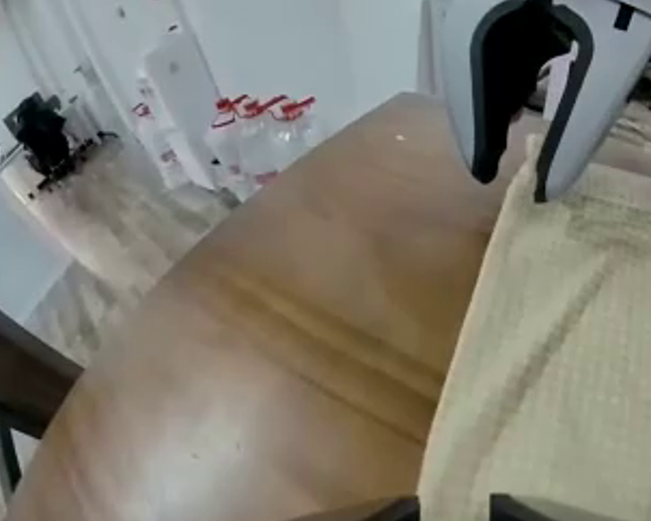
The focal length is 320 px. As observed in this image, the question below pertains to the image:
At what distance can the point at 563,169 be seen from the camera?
12.1cm

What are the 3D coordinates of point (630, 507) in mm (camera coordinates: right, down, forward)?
(102, 86, 58)

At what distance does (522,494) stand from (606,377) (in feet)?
0.21

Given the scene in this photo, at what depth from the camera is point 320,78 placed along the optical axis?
1234mm

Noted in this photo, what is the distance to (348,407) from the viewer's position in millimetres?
134

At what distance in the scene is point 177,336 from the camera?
203 millimetres

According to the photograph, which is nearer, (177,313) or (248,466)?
(248,466)

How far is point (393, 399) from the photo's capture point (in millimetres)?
129

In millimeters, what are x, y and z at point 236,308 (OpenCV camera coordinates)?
(-53, 27, 200)

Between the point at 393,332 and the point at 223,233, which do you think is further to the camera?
the point at 223,233

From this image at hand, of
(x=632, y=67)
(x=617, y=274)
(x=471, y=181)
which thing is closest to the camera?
(x=632, y=67)

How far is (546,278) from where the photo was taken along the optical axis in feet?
0.46

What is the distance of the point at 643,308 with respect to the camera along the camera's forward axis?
0.11 meters

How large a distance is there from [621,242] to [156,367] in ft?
0.93

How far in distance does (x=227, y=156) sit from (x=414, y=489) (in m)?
1.65

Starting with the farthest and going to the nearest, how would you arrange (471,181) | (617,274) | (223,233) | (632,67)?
1. (223,233)
2. (471,181)
3. (617,274)
4. (632,67)

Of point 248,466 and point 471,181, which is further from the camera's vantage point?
point 471,181

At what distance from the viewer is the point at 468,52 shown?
0.14 metres

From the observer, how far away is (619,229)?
0.14m

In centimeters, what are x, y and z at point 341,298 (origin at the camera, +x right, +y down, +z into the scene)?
(0.8, 2.0, 17.7)

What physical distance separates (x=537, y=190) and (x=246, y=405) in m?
0.17

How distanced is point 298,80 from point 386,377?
138.4 cm

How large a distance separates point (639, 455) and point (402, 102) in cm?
36.6
